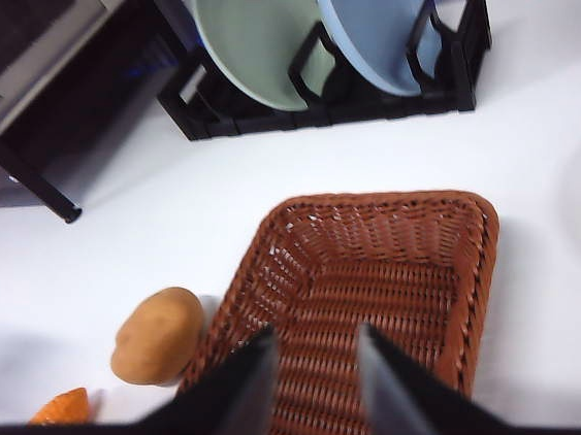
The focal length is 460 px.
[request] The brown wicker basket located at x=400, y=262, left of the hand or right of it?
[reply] right
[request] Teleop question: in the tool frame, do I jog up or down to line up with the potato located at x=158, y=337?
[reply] down
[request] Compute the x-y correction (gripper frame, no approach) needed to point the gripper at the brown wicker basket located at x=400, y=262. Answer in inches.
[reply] 2.8 to the right, then 3.4 down
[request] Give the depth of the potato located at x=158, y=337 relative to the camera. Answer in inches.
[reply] 15.3
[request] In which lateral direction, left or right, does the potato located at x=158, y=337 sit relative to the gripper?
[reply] left
